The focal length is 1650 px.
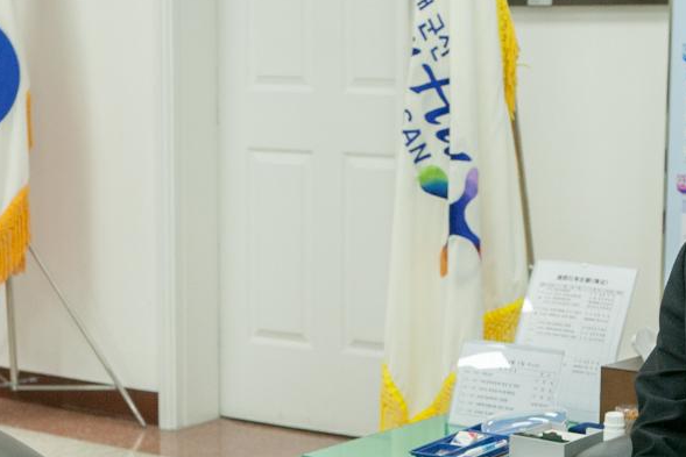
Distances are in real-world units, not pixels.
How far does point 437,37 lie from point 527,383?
4.51 feet

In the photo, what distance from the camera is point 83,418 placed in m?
5.65

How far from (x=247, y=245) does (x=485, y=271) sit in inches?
50.7

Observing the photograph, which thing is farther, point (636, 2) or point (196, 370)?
point (196, 370)

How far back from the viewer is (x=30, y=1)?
5.75 metres

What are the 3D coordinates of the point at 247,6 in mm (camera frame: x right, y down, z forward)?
(-311, -722, 5398)

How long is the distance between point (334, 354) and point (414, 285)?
2.99 feet

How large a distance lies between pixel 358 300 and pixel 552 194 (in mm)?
823

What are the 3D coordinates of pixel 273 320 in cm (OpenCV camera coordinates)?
(-23, 30, 545)

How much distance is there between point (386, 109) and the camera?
509 cm

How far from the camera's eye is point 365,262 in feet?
17.0

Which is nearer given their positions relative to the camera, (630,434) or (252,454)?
(630,434)

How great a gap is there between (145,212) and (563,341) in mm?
2394

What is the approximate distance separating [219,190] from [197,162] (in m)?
0.15

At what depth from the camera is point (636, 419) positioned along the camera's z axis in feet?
9.47

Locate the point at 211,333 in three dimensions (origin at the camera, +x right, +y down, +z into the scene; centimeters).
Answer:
(-44, 35, 556)

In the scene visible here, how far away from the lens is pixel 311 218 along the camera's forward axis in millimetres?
5307

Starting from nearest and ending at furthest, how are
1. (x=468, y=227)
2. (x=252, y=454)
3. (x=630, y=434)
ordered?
1. (x=630, y=434)
2. (x=468, y=227)
3. (x=252, y=454)

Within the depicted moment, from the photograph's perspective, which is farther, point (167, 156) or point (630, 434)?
point (167, 156)

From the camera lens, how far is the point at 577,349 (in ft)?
11.0

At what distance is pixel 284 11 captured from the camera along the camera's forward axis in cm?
529

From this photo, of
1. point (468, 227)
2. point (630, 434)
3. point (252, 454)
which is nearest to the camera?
point (630, 434)

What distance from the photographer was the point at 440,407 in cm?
437
